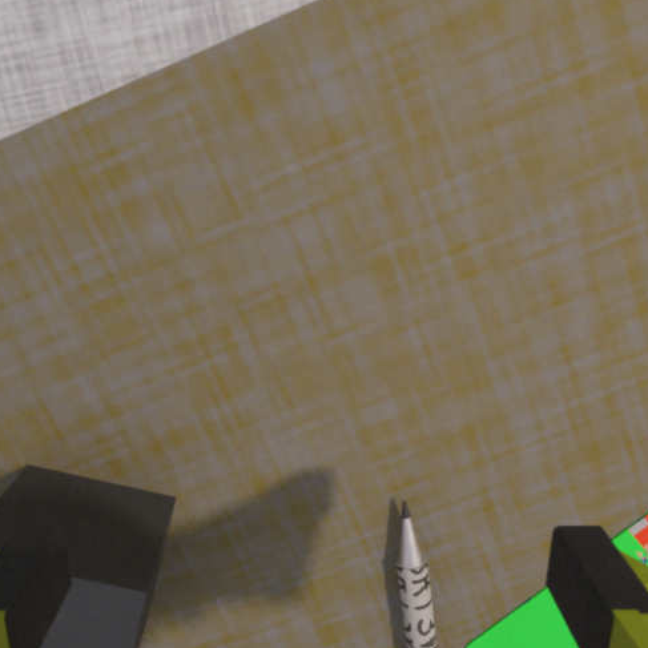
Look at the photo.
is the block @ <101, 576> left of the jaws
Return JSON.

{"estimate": true}

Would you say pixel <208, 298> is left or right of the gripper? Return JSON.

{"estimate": "left"}

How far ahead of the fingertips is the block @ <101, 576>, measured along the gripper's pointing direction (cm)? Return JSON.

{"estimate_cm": 2.1}

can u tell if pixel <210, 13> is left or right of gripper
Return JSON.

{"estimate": "left"}

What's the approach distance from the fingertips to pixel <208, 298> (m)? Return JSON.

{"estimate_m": 0.059}

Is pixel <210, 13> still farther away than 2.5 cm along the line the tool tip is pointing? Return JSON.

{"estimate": true}

